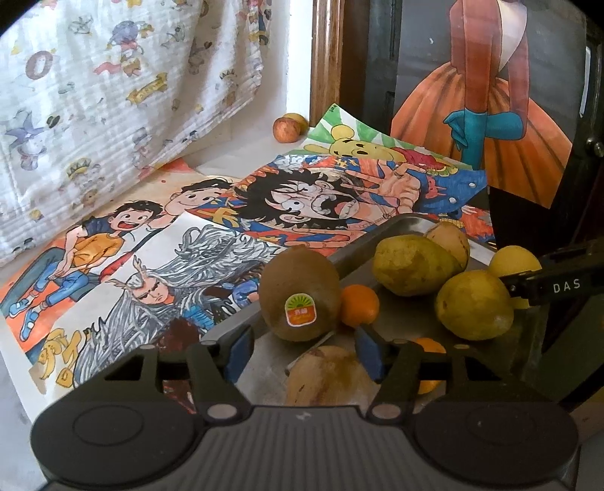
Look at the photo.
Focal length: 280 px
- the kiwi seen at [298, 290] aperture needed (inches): 2.0
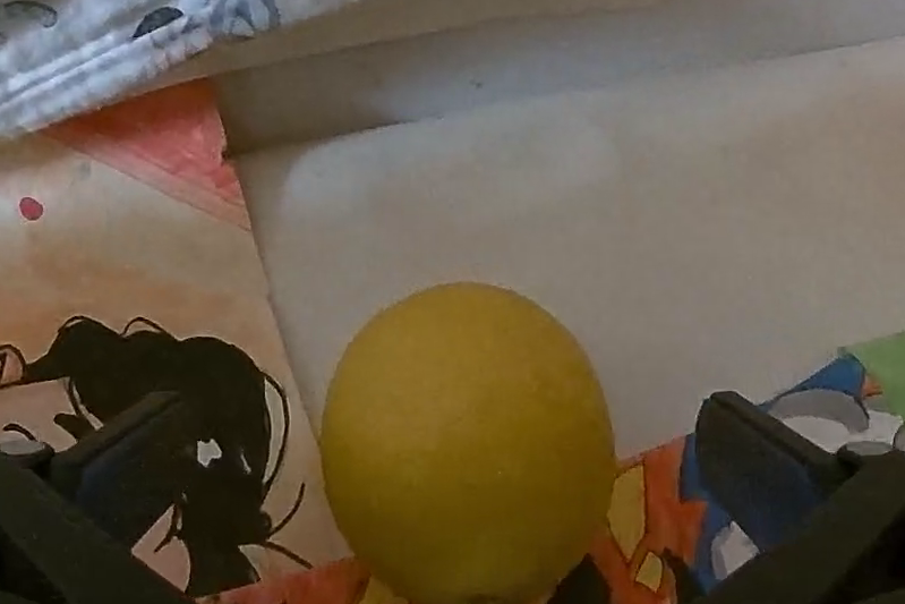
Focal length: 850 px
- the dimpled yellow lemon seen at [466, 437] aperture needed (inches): 2.0
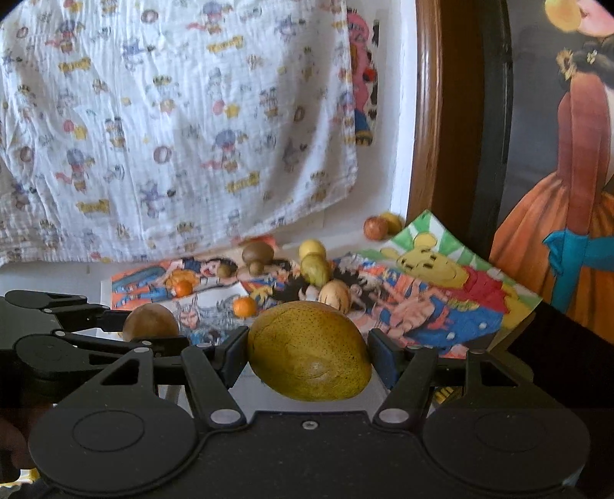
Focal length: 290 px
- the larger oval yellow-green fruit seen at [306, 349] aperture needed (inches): 2.0
